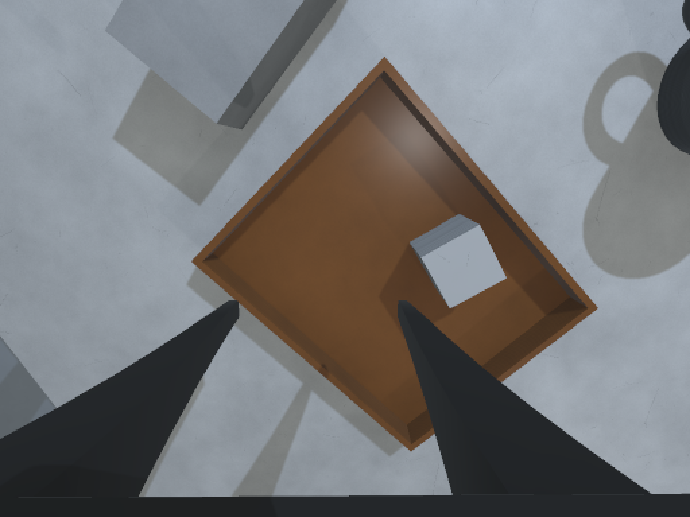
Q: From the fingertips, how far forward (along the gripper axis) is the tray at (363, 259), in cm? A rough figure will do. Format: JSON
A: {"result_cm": 9}
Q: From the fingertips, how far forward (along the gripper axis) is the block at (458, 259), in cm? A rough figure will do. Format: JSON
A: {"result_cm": 5}
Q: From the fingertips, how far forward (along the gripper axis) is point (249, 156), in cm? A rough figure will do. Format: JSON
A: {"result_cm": 9}
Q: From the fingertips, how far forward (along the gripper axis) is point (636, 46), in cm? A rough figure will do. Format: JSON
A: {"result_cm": 9}
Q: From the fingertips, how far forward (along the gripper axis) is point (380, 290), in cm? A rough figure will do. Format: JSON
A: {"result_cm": 9}
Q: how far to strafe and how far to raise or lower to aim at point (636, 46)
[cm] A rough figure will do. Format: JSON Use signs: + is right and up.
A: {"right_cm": 19, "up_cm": 13}
